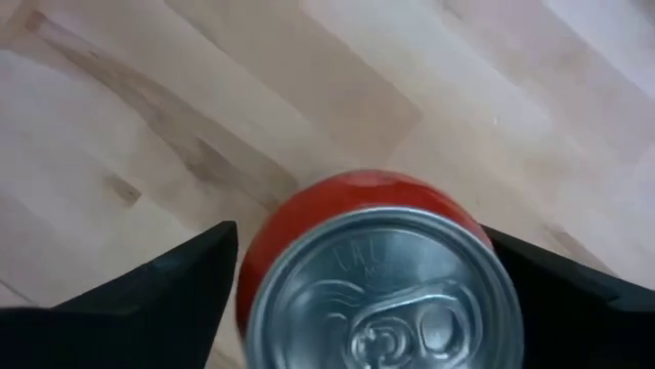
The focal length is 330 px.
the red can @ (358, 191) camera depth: 72 millimeters.
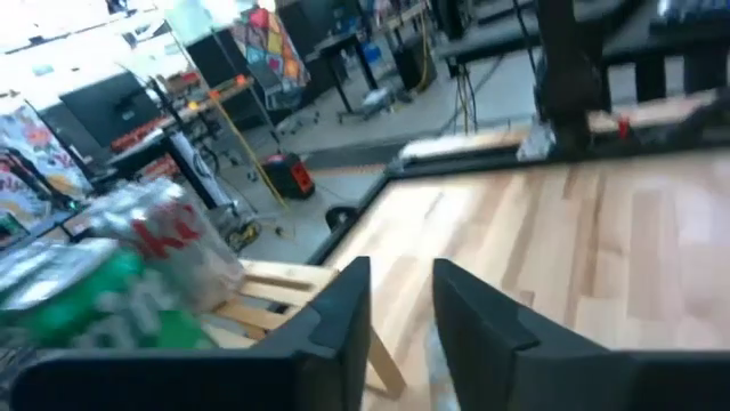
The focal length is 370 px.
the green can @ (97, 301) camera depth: 193 millimeters.
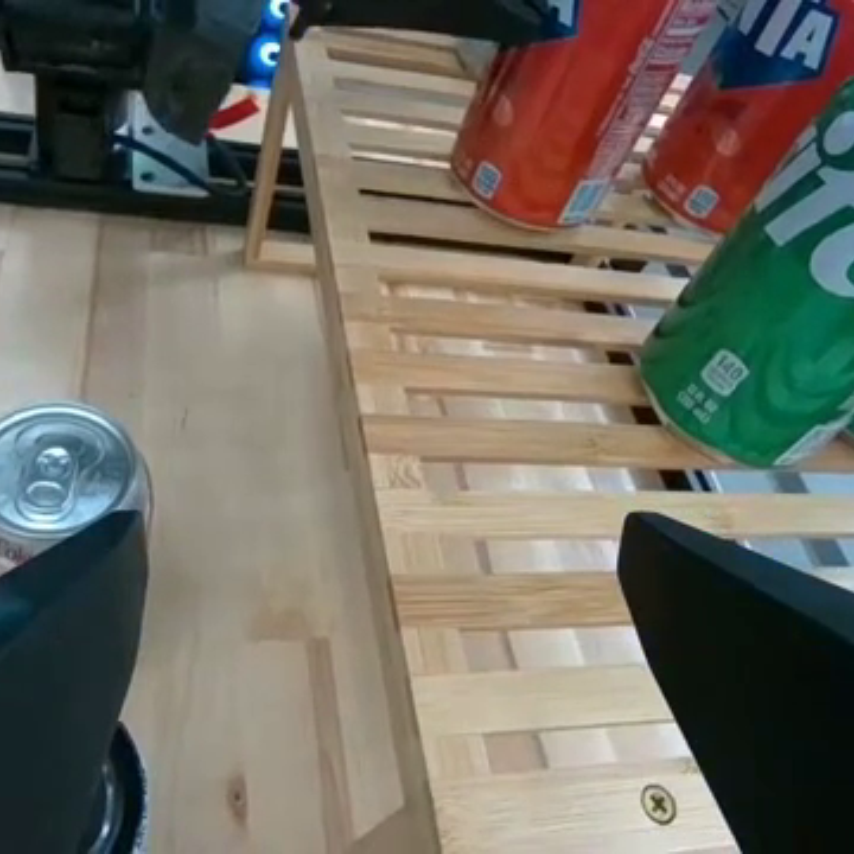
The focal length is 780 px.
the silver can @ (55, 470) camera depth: 252 millimeters.
